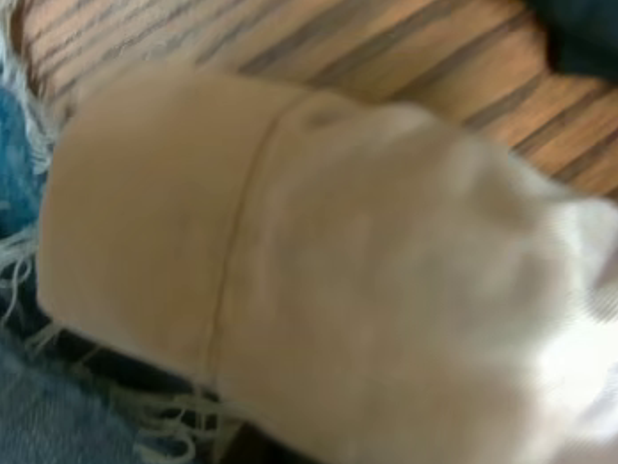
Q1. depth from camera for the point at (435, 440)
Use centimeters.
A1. about 7.2 cm

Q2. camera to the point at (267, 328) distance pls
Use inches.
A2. about 2.9 in

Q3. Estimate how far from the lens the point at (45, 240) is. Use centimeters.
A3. about 8.0 cm

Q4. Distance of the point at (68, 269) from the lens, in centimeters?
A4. about 7.9 cm

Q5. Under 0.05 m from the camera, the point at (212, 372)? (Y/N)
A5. N

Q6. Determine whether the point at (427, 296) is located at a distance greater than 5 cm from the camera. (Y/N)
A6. Y

